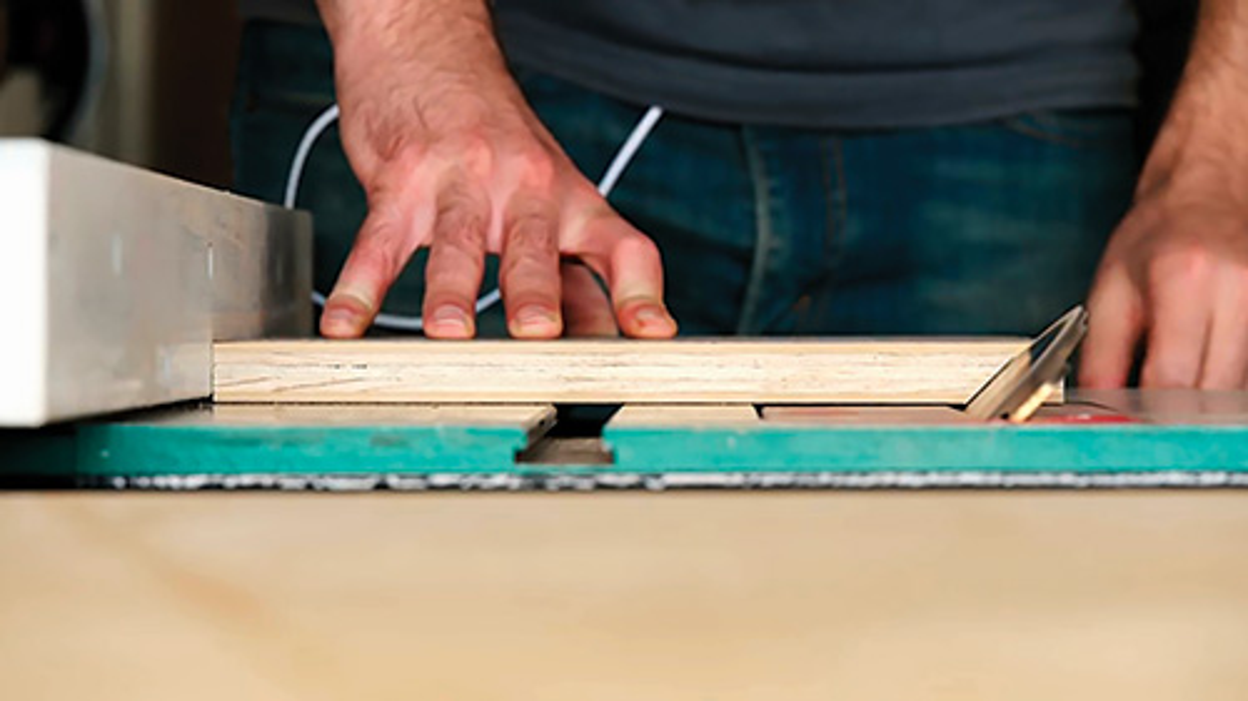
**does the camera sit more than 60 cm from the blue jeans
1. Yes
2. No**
1. Yes

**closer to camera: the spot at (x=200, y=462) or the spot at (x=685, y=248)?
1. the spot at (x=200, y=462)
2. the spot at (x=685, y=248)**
1. the spot at (x=200, y=462)

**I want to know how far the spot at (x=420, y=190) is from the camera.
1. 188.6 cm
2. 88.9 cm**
2. 88.9 cm

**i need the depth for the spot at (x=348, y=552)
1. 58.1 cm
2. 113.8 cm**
1. 58.1 cm

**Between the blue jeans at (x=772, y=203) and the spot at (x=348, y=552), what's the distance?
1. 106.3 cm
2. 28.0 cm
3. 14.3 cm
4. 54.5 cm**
4. 54.5 cm

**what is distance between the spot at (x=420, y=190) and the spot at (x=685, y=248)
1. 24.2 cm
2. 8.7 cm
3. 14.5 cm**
1. 24.2 cm

